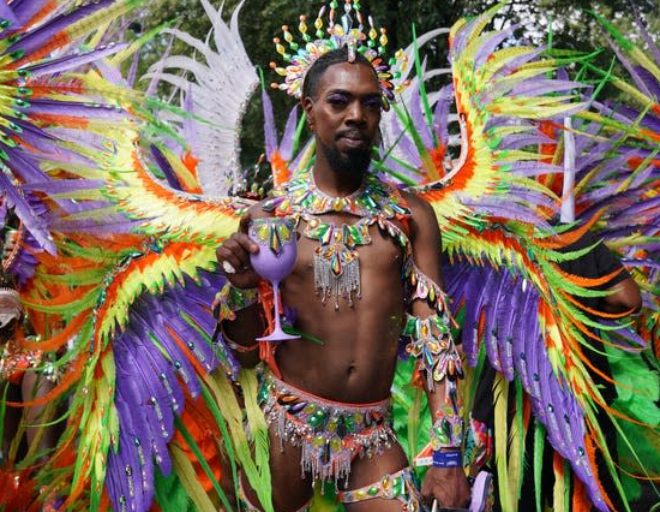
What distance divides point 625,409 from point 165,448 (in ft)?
9.13

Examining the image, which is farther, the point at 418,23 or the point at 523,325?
the point at 418,23

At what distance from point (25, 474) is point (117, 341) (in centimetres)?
98

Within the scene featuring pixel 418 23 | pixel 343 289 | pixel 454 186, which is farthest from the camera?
pixel 418 23

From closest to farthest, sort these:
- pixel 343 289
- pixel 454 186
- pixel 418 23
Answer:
1. pixel 343 289
2. pixel 454 186
3. pixel 418 23

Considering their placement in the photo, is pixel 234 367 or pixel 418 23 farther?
pixel 418 23

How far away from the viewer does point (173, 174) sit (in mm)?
4116

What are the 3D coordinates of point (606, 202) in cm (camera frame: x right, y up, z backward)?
(132, 25, -480)

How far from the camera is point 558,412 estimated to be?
3.87 m

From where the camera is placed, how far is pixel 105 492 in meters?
3.55

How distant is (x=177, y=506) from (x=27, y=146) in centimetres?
142

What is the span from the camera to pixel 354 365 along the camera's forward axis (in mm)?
3149

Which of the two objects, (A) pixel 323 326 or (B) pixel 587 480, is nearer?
(A) pixel 323 326

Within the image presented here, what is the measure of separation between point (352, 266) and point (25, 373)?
330cm

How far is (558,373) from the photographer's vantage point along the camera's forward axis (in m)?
3.83

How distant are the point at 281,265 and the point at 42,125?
93cm

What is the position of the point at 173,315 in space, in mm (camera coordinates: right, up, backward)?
(-562, -213, -3605)

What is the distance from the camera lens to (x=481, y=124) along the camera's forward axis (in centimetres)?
394

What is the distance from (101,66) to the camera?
156 inches

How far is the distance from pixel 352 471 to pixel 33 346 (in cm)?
121

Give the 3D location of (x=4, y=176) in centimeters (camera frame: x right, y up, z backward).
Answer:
(-102, 25, -314)

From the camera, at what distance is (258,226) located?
9.81ft

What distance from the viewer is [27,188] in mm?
3228
